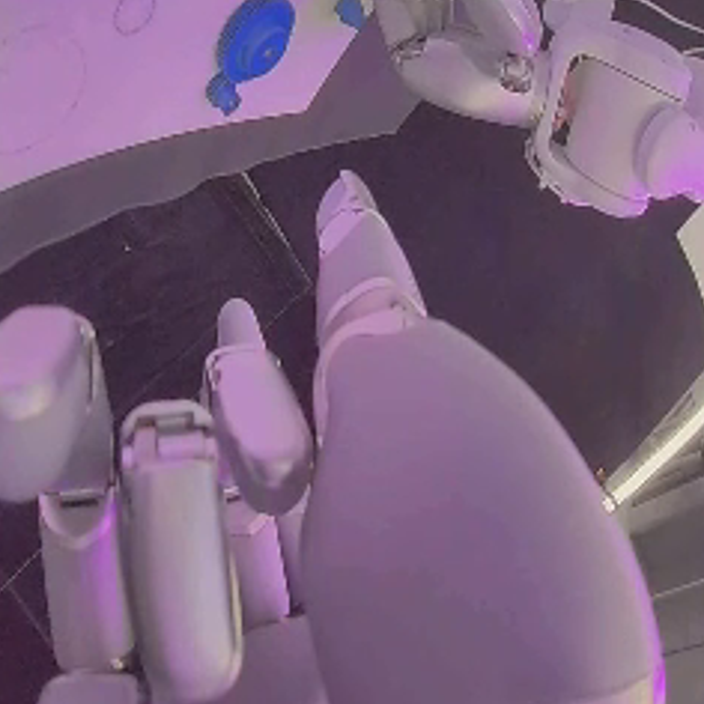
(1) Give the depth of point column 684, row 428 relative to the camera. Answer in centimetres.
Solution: 184.9 cm
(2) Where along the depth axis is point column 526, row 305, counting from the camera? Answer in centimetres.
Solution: 104.6 cm
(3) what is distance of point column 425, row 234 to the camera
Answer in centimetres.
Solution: 104.0 cm
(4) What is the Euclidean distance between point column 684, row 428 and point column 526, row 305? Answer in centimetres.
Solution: 172.1 cm
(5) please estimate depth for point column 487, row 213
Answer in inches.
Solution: 40.0 in
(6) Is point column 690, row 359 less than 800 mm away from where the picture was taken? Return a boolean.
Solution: false
